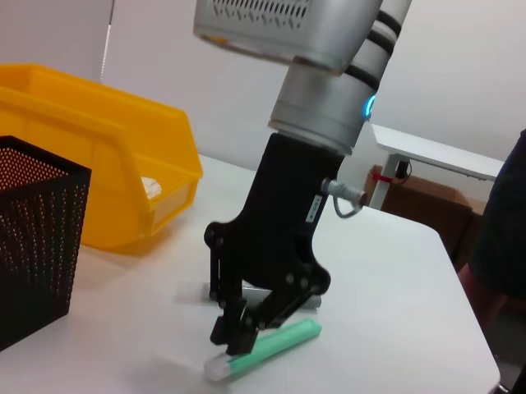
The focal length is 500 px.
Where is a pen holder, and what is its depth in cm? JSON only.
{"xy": [44, 188], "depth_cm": 28.4}
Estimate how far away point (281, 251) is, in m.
0.288
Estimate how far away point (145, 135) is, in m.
0.531
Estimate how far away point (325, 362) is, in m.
0.379
